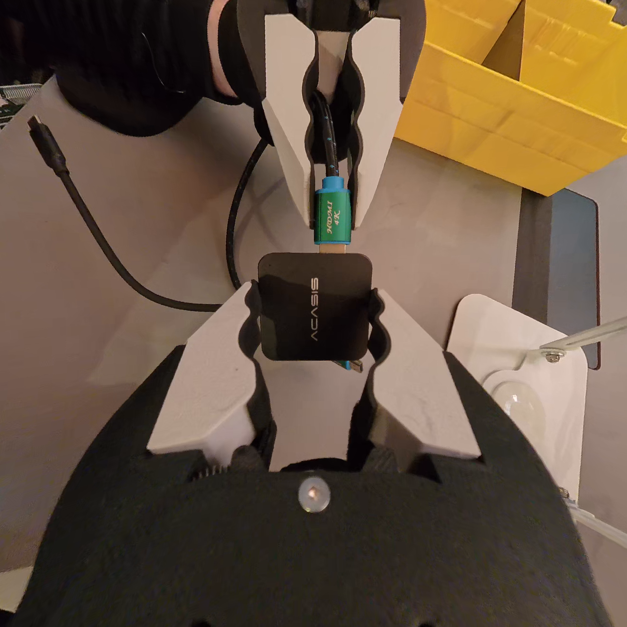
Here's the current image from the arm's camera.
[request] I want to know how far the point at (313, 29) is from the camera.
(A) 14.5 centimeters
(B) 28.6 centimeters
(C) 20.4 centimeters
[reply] A
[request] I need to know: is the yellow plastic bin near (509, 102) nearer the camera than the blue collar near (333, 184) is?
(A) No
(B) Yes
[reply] A
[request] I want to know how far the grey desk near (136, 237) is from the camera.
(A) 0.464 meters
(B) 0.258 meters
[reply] B
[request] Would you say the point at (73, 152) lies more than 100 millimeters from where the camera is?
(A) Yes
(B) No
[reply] A
